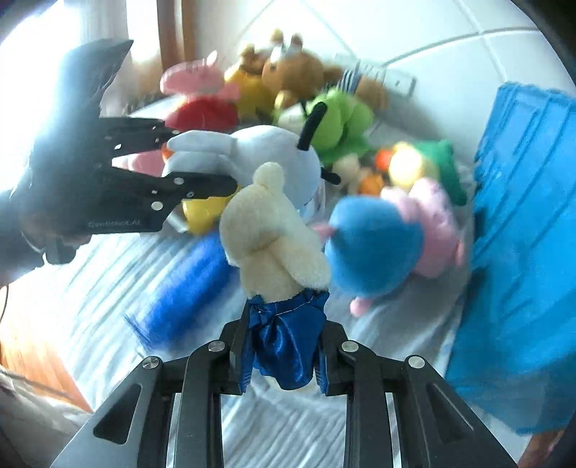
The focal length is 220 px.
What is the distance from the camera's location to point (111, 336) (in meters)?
0.186

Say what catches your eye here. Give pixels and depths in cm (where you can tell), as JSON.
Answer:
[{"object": "cream bear", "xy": [270, 238], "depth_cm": 9.6}, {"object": "blue crate", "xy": [522, 252]}]

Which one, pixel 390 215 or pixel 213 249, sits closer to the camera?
pixel 390 215

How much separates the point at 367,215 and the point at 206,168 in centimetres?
13.4

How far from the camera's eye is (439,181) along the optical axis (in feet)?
0.837

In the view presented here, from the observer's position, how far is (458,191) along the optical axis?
0.275m

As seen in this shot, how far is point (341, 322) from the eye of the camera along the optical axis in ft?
0.706

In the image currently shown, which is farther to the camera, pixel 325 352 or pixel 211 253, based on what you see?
pixel 211 253

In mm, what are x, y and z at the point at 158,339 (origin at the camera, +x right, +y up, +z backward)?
(-117, -88, -172)

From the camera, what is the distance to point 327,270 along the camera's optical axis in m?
0.097

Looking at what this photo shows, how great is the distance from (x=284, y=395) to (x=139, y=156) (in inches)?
11.79

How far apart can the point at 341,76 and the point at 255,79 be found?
0.533 feet

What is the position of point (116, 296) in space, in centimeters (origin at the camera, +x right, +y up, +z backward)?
(-20.9, -6.3, -21.7)

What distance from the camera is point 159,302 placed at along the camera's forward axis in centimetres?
18.6

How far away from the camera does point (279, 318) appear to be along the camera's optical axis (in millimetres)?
90

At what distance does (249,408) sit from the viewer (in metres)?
0.162

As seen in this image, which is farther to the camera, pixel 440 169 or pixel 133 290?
pixel 440 169

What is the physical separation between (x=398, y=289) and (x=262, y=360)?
0.667 ft
